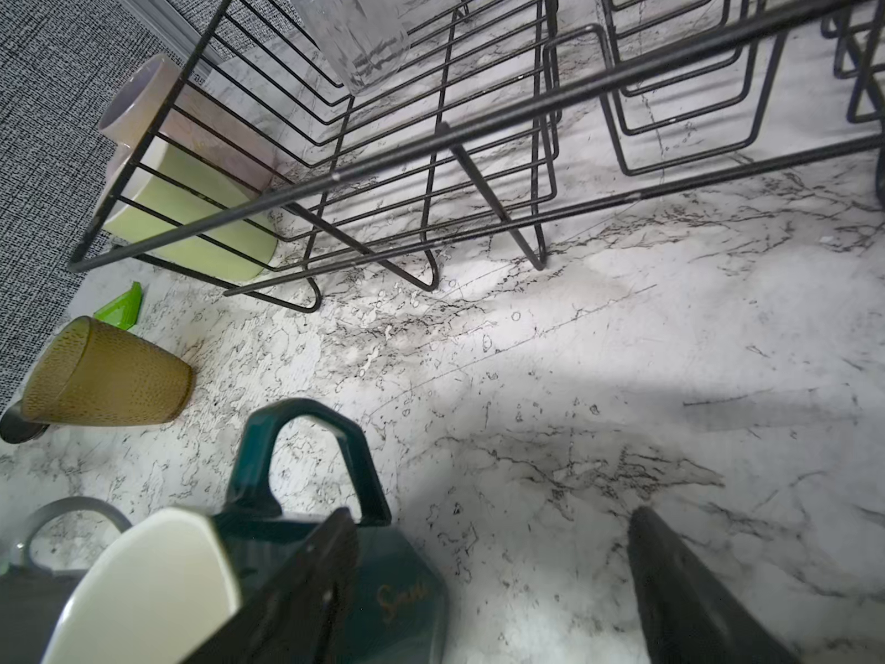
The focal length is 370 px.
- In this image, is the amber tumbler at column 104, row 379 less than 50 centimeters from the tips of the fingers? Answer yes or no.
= Yes.
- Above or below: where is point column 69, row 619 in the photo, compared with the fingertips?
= Below.
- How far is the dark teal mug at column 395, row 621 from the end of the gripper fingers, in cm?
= 6.4
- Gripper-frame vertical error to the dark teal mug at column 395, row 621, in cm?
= down: 5.6
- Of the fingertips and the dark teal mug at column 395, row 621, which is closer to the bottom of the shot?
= The dark teal mug at column 395, row 621.
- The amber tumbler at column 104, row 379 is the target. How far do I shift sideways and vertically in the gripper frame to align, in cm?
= left: 27.0, down: 6.7
